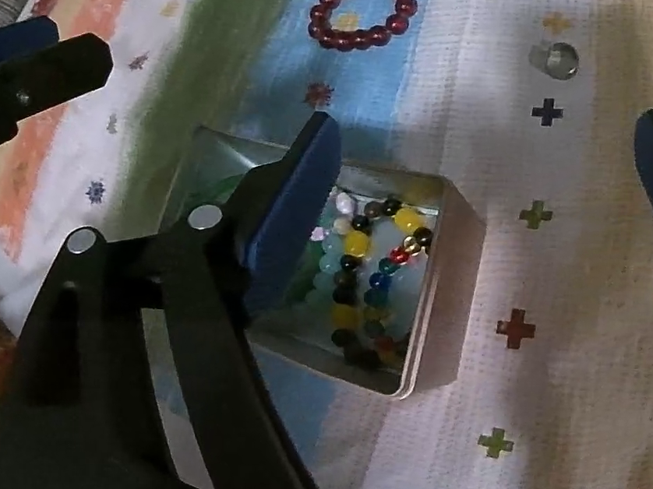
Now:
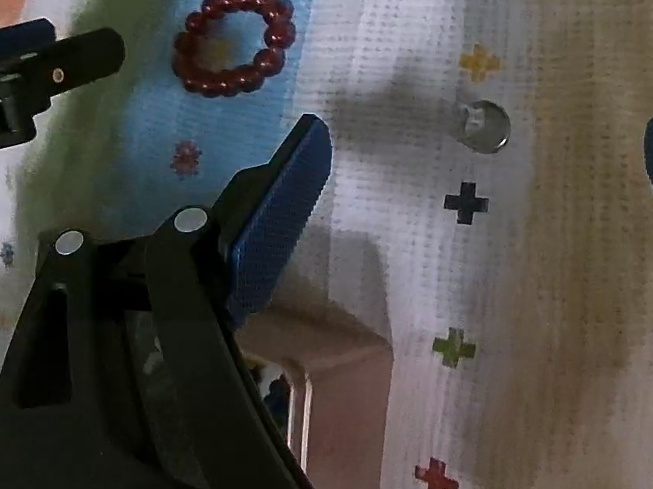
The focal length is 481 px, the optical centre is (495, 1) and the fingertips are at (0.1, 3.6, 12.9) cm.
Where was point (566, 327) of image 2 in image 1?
[622, 191]
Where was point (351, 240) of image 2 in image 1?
[460, 141]
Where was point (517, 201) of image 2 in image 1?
[584, 109]
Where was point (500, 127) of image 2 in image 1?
[571, 62]
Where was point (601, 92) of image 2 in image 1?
[640, 41]
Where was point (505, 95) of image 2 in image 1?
[575, 42]
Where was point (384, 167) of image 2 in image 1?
[488, 89]
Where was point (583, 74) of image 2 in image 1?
[628, 30]
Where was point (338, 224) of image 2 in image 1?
[451, 130]
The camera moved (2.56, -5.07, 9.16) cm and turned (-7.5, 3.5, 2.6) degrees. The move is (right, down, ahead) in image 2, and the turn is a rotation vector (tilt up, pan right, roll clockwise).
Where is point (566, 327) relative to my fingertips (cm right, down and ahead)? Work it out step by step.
In image 1: (622, 191)
Lens distortion: too large to triangulate
Depth ≈ 13.8 cm
Right of the camera ≈ 2.5 cm
Down from the camera ≈ 11.4 cm
From the fingertips = (right, down, depth) − fingertips = (2.5, 11.4, 13.8) − (0.1, 3.6, 12.9) = (2.4, 7.8, 0.9) cm
Is that point where the fingertips would close? no
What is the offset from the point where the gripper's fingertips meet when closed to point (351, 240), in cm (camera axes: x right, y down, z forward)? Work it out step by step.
In image 1: (460, 141)
Lens distortion: too large to triangulate
Depth ≈ 16.6 cm
Right of the camera ≈ -5.7 cm
Down from the camera ≈ 9.4 cm
From the fingertips = (right, down, depth) − fingertips = (-5.7, 9.4, 16.6) − (0.1, 3.6, 12.9) = (-5.8, 5.8, 3.7) cm
Is that point where the fingertips would close? no
